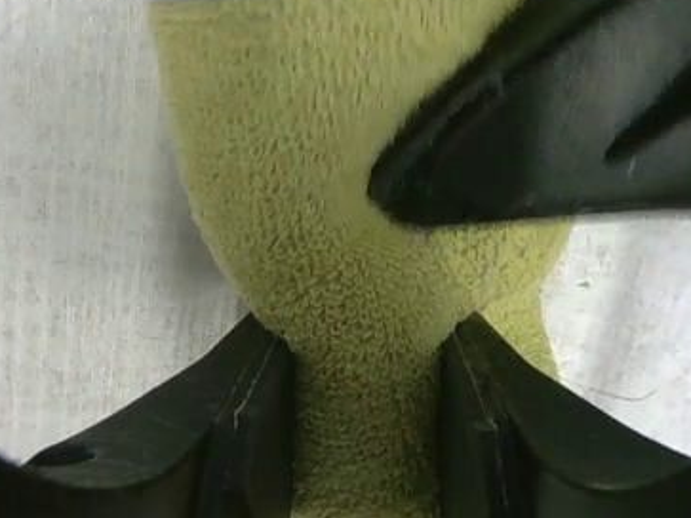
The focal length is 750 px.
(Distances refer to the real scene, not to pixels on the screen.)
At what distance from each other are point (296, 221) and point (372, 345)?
0.023 m

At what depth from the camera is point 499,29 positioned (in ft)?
0.333

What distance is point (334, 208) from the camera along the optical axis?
11.2cm

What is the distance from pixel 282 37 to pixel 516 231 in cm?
4.9

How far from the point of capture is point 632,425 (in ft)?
0.668

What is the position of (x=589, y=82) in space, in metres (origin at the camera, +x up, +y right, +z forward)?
(0.023, 0.032, 0.097)

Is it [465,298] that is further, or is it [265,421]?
[465,298]

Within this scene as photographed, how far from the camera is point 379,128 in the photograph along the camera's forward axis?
0.108m

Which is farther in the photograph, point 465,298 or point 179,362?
point 179,362

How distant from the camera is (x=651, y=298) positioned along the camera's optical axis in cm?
18.7

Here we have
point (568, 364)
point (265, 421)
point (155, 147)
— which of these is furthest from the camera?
point (568, 364)

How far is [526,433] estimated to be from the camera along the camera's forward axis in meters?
0.081

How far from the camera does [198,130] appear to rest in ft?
0.363

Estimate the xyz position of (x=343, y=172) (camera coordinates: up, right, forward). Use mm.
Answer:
(13, 0, 110)

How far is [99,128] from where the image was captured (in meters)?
0.139

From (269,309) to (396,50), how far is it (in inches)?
1.76

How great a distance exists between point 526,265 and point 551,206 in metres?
0.018

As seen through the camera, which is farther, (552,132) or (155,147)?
(155,147)

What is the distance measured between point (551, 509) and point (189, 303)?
115 millimetres

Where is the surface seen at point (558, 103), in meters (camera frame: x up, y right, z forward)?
(0.021, 0.029, 0.100)

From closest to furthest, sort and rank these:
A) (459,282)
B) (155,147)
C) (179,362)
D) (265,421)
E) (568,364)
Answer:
(265,421)
(459,282)
(155,147)
(179,362)
(568,364)

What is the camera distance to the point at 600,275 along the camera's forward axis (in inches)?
7.10

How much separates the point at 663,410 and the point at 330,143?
0.143m
